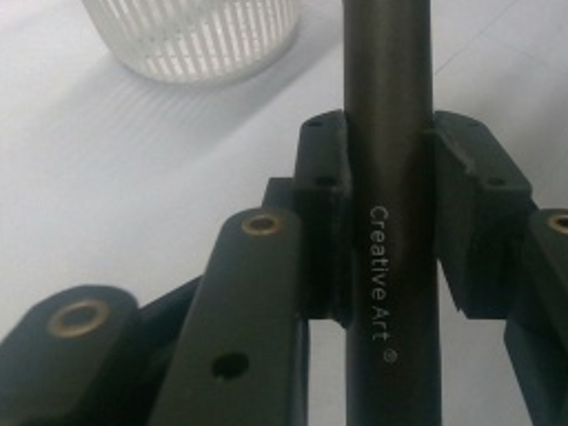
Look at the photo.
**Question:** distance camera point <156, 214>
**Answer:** Somewhere near 25.0 cm.

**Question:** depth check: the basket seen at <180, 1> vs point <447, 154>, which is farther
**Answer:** the basket seen at <180, 1>

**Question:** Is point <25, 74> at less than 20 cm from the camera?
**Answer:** No.

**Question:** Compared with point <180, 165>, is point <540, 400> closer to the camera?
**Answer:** Yes.

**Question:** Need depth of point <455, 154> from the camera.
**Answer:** The depth is 8.5 cm.

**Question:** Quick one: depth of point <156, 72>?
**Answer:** It's 28.6 cm away.

